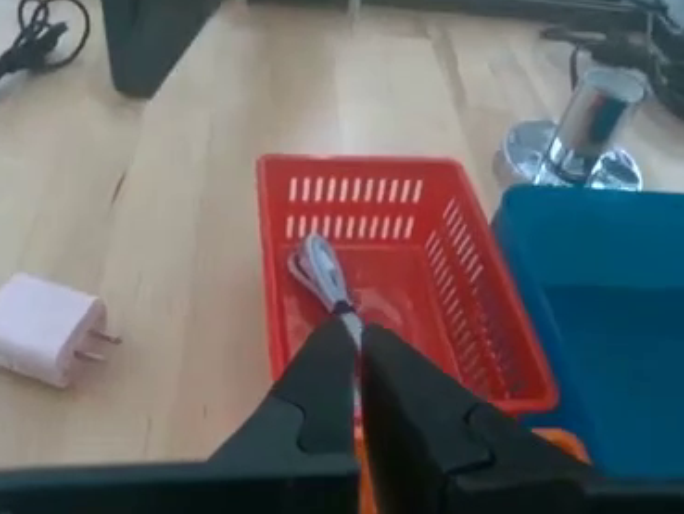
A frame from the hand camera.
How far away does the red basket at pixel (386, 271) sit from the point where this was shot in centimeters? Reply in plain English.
It's about 34.5 cm away.
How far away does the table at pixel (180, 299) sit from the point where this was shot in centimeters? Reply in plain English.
It's about 31.4 cm away.
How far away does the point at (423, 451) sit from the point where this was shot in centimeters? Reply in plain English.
It's about 7.0 cm away.
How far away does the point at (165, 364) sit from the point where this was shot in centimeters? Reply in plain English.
It's about 28.7 cm away.
